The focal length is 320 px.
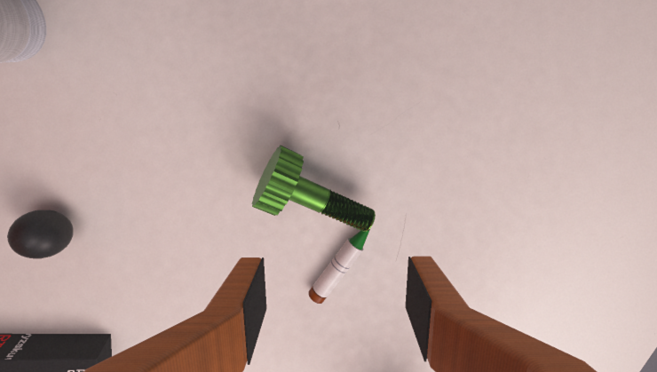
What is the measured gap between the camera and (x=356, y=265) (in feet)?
0.997

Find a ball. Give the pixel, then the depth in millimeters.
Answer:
(40, 233), 217 millimeters

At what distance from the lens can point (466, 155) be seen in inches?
10.89

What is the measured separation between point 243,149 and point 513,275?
1.007ft

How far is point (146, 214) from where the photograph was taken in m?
0.254

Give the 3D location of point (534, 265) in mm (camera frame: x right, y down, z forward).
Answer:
(222, 86, 342)

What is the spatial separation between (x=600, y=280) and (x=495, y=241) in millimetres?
167

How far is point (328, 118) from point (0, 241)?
0.256 metres

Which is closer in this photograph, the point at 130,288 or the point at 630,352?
the point at 130,288

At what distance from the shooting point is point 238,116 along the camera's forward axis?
235 millimetres

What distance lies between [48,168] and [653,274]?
61.8 cm

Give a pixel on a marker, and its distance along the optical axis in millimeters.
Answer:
(337,267), 283 millimeters

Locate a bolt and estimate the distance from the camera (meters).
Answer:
(304, 193), 0.231 meters

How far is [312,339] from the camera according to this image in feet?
1.090

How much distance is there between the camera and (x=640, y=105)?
0.284 m

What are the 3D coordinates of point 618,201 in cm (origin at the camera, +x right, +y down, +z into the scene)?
(30.2, 1.6, 32.5)

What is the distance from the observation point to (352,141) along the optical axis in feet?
0.839

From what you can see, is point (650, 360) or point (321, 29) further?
point (650, 360)

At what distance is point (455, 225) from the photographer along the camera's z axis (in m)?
0.304

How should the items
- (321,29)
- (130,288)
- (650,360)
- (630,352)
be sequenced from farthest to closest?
1. (650,360)
2. (630,352)
3. (130,288)
4. (321,29)
